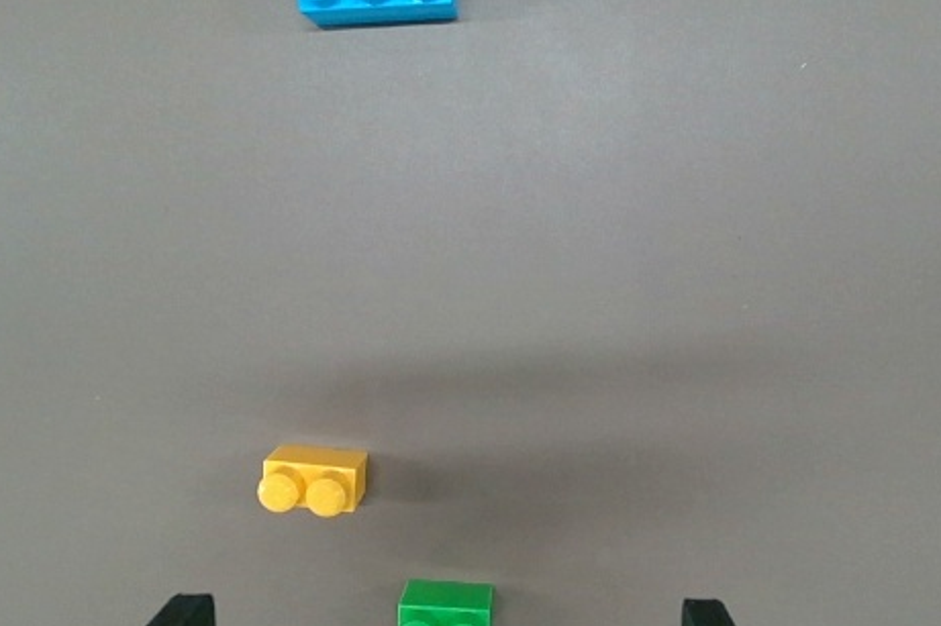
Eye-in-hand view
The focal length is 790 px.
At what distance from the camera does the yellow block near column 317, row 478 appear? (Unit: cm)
51.6 cm.
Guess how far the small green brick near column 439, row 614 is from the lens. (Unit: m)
0.533 m.
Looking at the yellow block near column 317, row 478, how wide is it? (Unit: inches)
2.6 in.
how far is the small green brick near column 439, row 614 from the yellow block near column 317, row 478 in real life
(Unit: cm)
12.5 cm.
